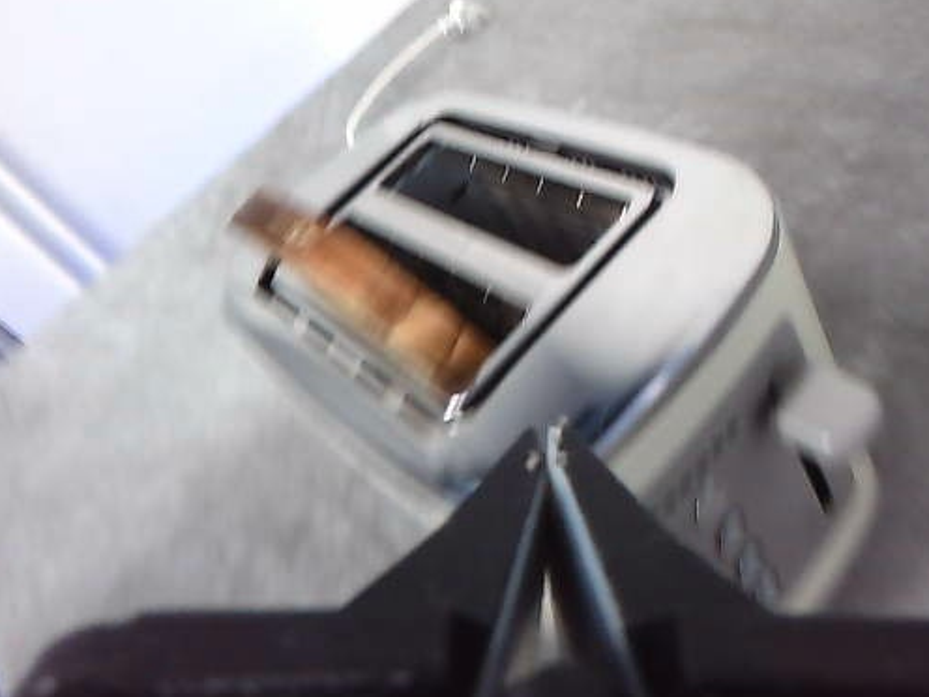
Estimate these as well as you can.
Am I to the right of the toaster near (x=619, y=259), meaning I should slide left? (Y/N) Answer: N
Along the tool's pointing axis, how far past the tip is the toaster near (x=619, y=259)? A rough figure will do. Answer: About 15 cm.
